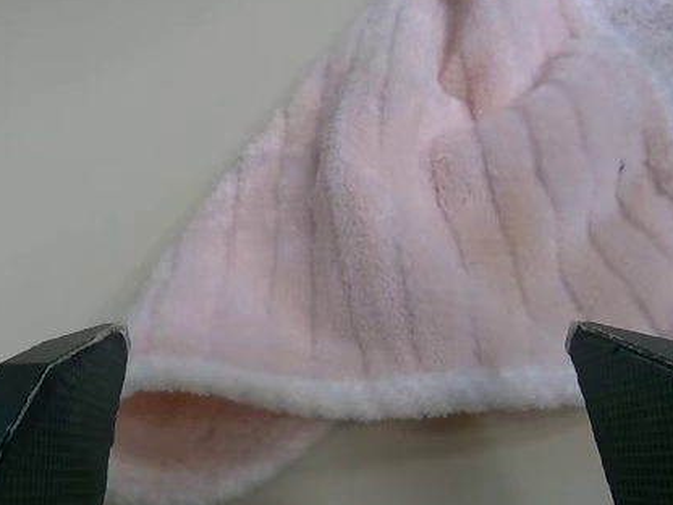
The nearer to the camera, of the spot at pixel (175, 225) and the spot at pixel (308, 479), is the spot at pixel (308, 479).
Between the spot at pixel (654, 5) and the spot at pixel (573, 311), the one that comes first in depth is the spot at pixel (573, 311).
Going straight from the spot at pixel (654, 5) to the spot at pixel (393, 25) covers 8.8 cm.
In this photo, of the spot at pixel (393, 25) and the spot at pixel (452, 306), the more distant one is the spot at pixel (393, 25).
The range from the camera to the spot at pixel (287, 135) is 20.0 cm.
